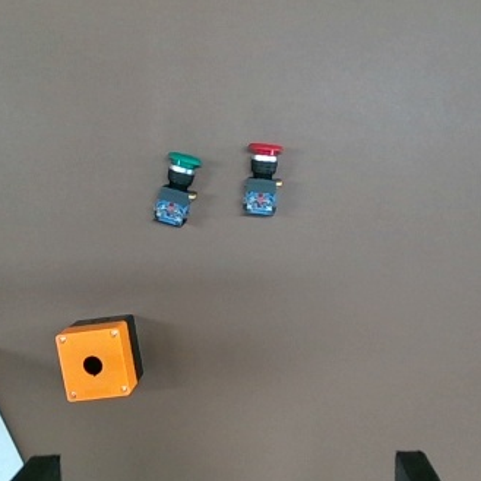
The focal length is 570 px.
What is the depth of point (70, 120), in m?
0.644
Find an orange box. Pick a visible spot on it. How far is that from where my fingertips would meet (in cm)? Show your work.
Where the fingertips would meet: at (229, 462), depth ≈ 16.4 cm
Orange box: at (98, 350), depth ≈ 61.9 cm
Ahead = object depth - fingertip depth = 61.9 - 16.4 = 45.5 cm
Right of the fingertips ≈ -17.3 cm
Down from the fingertips ≈ 4.3 cm
Straight-line distance = √(ahead² + right² + down²) = √(45.5² + (-17.3)² + 4.3²) = 48.9 cm
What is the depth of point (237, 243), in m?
0.660
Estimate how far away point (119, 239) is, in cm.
66.3
